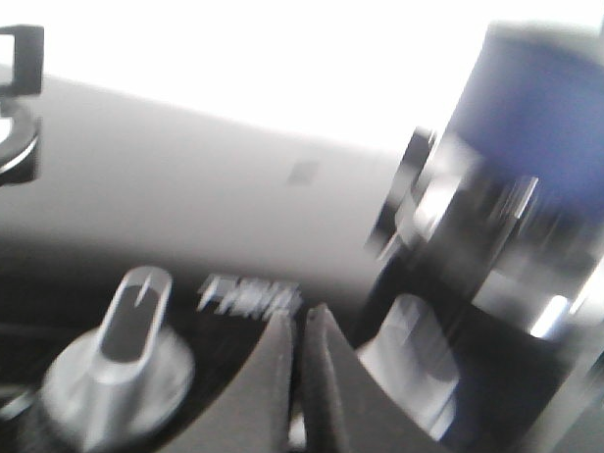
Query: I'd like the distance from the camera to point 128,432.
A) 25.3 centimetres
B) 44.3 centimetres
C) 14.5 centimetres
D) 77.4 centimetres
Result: C
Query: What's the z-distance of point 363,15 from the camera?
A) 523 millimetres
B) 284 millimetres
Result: A
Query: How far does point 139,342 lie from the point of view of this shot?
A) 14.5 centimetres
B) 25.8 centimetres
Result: A
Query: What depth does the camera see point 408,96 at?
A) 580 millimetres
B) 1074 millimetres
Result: A
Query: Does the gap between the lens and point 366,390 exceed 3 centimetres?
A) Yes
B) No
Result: A
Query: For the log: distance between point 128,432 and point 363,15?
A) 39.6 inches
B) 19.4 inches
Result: B
